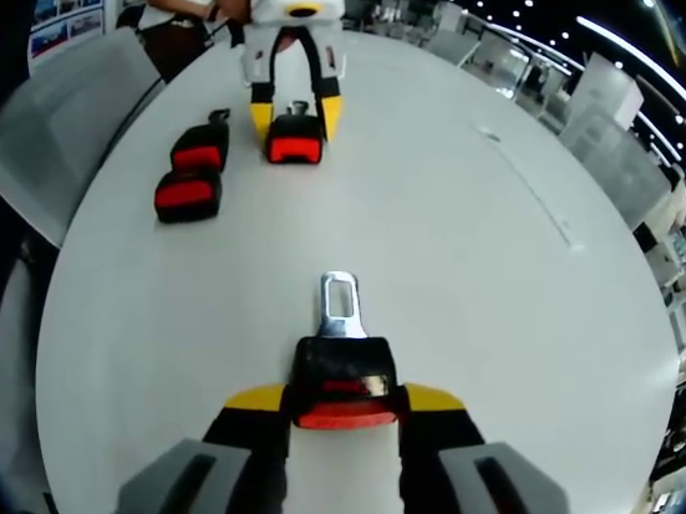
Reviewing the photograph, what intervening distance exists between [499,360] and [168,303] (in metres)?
0.227

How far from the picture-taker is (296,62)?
49.0 cm

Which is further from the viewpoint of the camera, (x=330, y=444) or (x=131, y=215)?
(x=131, y=215)

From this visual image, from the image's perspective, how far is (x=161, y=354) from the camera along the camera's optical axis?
0.391ft

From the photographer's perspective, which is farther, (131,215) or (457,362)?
(131,215)

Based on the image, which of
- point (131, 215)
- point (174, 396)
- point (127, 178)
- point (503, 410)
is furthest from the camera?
point (127, 178)

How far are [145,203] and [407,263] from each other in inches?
8.97

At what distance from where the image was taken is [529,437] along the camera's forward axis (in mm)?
118

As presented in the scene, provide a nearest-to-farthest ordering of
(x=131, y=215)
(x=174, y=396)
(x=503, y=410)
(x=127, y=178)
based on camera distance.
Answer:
(x=174, y=396), (x=503, y=410), (x=131, y=215), (x=127, y=178)

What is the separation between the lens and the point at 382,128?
31.0 centimetres

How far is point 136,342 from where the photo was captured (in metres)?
0.118

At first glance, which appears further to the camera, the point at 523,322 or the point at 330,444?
the point at 523,322

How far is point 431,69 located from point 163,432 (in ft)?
3.552

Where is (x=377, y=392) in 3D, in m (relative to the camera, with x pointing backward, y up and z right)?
(-0.104, -0.059, 0.016)

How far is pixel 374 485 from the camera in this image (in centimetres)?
9.9

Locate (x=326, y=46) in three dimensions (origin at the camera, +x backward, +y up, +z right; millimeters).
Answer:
(-190, 201, -13)

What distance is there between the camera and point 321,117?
0.765ft

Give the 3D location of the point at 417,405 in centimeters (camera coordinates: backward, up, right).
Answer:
(-8.4, -5.5, 2.8)

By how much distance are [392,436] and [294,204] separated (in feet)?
0.575

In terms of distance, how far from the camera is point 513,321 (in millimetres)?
173

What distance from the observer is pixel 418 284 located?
0.178 metres

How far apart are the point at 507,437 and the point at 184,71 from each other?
0.819 m

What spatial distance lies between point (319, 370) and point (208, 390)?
0.215 feet
